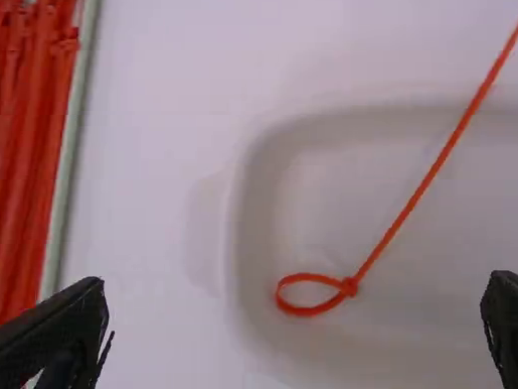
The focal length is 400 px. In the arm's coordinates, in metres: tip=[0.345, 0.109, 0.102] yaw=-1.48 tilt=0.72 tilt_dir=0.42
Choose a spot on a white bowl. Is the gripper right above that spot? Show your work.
White bowl: pixel (244, 209)
Going straight down, the gripper lands at: (365, 263)
Error right in the picture ≈ -0.058 m
Error up in the picture ≈ 0.030 m
Picture right, in the arm's axes = (cos(yaw), sin(yaw)) = (cos(-1.48), sin(-1.48)) = (0.091, -0.996)
Picture up, in the arm's axes = (-sin(yaw), cos(yaw)) = (0.996, 0.091)
Move = error right × picture right + error up × picture up = -0.058 × (0.091, -0.996) + 0.030 × (0.996, 0.091) = (0.025, 0.060) m
Goal = tip + move = (0.345, 0.109) + (0.025, 0.060) = (0.370, 0.169) m
Length of the move = √(0.025² + 0.060²) = 0.065 m
Lined up (within 0.02 m)? 0.065 ≥ 0.02, so no
